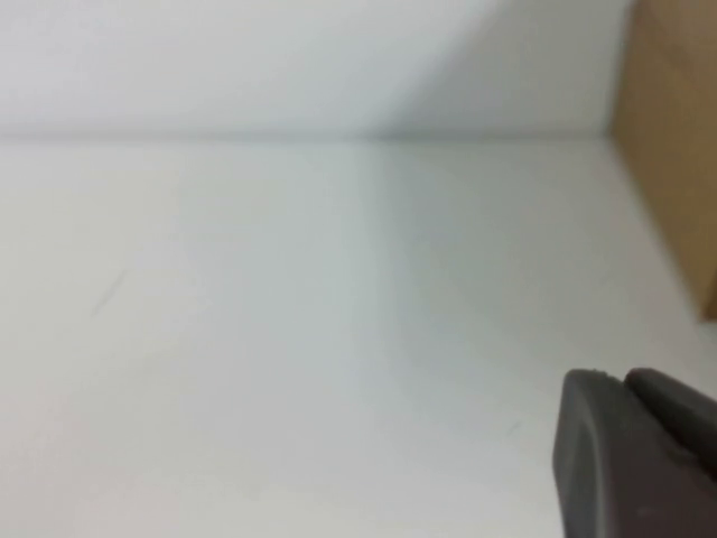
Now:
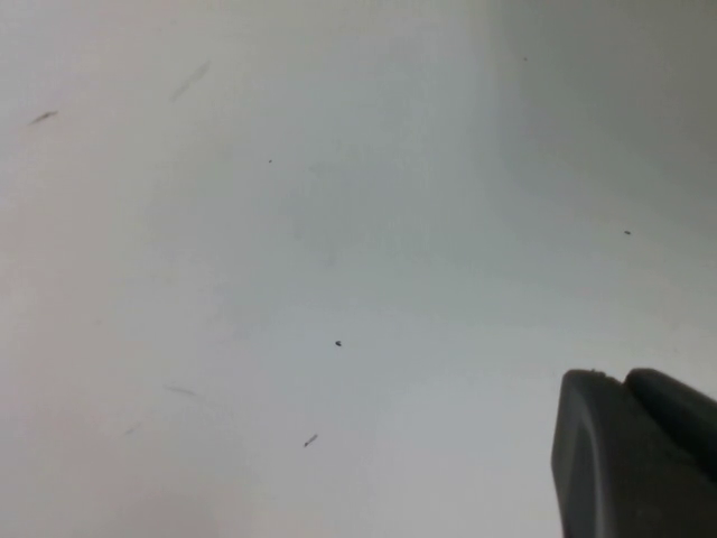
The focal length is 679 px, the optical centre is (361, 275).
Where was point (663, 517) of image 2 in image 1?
on the gripper
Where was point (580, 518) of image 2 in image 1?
on the gripper
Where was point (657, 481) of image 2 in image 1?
on the gripper
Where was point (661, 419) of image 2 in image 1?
on the gripper
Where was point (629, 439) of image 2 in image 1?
on the gripper
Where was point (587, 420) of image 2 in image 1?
on the gripper
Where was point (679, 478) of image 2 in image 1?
on the gripper
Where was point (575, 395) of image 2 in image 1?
on the gripper
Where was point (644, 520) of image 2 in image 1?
on the gripper
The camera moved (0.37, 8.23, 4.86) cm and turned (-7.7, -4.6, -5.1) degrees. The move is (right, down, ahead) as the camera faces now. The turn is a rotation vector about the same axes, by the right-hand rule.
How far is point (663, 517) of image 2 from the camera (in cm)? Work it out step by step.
In image 1: it moves with the camera, so can't triangulate
Depth by eye ≈ 7.4 cm
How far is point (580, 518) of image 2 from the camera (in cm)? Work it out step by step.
In image 1: it moves with the camera, so can't triangulate
Depth by eye ≈ 10.3 cm
